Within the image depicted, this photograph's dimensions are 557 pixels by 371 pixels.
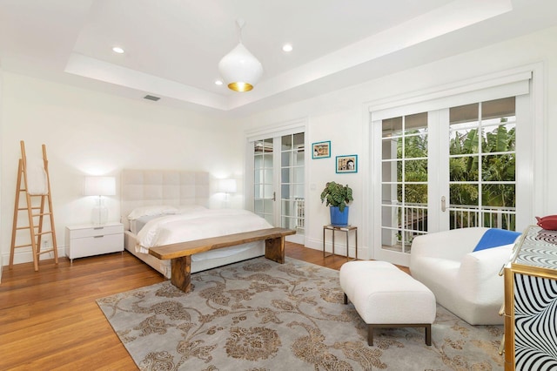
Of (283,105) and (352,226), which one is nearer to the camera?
(352,226)

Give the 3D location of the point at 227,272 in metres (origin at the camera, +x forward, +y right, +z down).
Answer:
(3.38, -0.64, 1.10)

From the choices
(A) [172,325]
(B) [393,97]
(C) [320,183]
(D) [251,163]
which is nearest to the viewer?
(A) [172,325]

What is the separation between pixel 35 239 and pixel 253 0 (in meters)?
4.13

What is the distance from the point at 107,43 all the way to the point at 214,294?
11.0 ft

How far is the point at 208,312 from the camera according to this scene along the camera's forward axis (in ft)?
7.72

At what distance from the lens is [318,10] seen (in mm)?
2742

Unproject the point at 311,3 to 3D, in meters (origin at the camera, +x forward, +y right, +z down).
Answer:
(2.65, 0.32, -1.80)

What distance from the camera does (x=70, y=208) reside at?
13.7 ft

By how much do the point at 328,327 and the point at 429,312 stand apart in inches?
29.1

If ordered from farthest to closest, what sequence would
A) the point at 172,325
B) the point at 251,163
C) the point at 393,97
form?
the point at 251,163 > the point at 393,97 > the point at 172,325

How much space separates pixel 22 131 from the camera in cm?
378

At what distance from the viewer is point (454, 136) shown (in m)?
3.23

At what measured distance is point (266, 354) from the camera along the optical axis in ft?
5.87

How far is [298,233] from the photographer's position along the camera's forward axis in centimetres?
513

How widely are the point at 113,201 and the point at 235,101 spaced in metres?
2.89

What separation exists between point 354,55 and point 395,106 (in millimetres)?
884

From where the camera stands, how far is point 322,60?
379cm

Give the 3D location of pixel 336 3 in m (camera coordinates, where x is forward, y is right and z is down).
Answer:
(2.63, 0.57, -1.80)

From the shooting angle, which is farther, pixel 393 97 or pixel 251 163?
pixel 251 163

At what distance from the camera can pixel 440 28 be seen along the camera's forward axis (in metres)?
2.71

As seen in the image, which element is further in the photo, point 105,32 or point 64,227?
point 64,227

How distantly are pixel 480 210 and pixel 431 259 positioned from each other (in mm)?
1021
